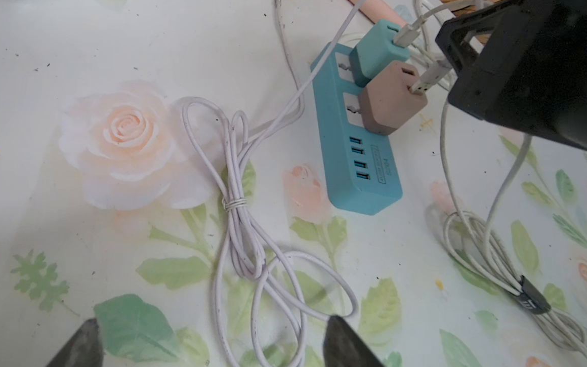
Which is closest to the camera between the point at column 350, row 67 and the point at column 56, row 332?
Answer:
the point at column 56, row 332
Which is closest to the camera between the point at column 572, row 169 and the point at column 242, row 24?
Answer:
the point at column 242, row 24
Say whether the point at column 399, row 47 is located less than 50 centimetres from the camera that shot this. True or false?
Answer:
true
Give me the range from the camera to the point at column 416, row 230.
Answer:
roughly 34.3 centimetres
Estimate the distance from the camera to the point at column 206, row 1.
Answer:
roughly 33.9 centimetres
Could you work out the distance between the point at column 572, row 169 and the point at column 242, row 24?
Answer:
roughly 46.3 centimetres
